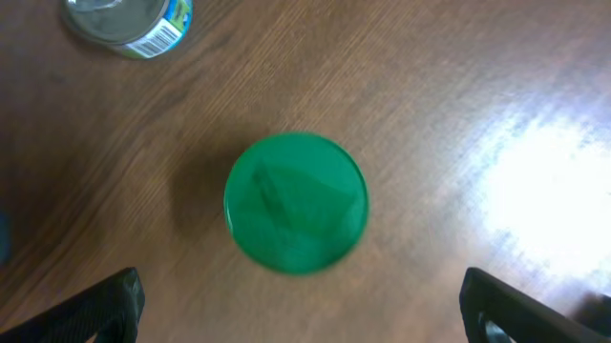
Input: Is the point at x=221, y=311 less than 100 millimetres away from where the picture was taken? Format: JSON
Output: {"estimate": false}
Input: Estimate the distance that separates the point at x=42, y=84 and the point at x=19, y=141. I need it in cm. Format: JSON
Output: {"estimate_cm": 4.7}
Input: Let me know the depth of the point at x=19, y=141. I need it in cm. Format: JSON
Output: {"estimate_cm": 23.4}
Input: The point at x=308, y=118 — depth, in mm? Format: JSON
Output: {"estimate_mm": 220}
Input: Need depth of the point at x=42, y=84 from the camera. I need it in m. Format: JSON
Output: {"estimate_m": 0.232}
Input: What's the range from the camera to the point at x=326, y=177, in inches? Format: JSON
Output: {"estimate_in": 5.4}
